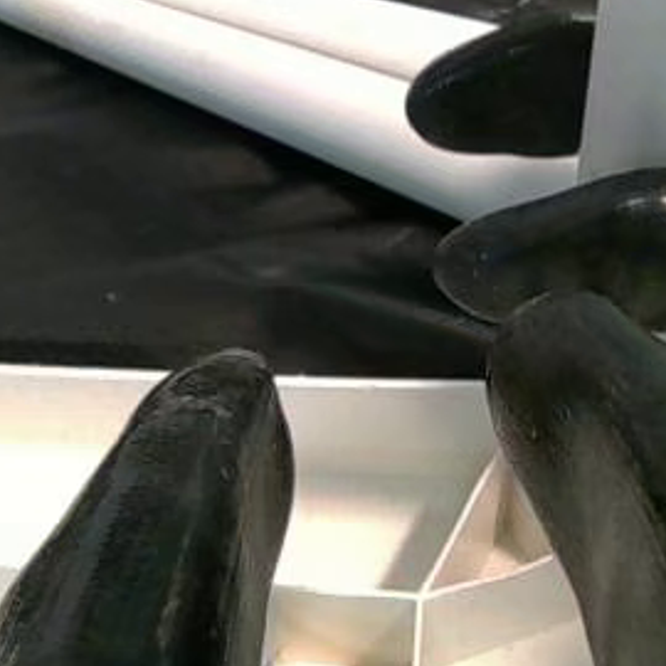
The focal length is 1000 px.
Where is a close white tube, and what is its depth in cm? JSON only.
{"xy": [336, 112], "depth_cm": 29.3}
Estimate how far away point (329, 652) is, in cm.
18.3
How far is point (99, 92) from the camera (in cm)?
34.4
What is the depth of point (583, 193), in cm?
15.3
